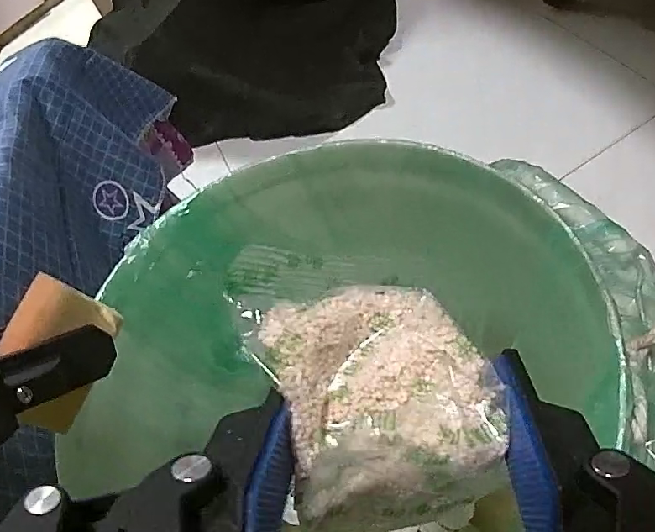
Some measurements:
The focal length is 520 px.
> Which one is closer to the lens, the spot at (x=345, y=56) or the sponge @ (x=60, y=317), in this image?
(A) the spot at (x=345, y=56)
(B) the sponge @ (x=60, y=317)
B
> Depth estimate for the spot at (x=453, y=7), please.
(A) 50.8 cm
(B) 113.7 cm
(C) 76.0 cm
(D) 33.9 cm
B
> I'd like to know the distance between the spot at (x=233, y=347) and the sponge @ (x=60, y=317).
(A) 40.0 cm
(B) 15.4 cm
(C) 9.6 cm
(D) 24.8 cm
B
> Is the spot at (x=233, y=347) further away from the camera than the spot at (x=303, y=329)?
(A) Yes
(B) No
A
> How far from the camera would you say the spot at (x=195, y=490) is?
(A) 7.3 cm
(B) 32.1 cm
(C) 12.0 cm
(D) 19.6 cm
A
